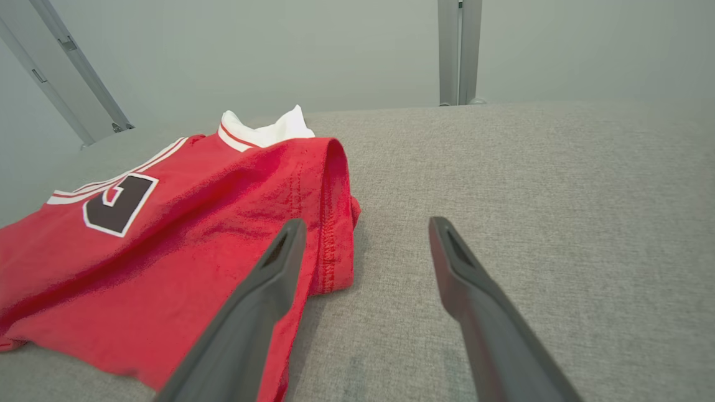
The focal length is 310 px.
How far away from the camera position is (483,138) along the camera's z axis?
0.291m

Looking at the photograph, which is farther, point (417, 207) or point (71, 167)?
point (71, 167)

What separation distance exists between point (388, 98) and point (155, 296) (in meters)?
0.609

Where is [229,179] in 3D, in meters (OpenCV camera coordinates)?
(-0.076, -0.013, 0.181)

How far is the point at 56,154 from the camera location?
2.605ft

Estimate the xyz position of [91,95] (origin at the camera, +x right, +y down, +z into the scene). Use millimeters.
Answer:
(-797, -316, 882)

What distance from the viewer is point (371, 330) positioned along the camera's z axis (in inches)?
6.68

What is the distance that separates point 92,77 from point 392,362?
3.814 ft

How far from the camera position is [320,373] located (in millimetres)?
159

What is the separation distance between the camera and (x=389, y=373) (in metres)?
0.153

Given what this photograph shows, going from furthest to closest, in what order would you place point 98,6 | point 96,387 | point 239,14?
point 98,6, point 239,14, point 96,387

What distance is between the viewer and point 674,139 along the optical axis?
25.0cm

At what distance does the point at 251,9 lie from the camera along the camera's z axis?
636 millimetres

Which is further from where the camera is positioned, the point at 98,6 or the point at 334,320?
the point at 98,6

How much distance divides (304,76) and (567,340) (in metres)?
0.699

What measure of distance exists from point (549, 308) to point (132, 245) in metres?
0.246

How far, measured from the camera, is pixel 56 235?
0.195 m

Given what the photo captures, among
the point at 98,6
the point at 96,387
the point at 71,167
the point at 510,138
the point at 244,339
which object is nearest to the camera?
the point at 244,339

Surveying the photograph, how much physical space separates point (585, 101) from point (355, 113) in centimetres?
26.5

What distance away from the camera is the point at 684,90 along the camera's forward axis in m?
0.523

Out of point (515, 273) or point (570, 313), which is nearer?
point (570, 313)

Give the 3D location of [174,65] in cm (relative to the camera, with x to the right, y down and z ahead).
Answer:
(-47.6, -35.5, 78.2)

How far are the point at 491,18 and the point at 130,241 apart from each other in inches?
24.84
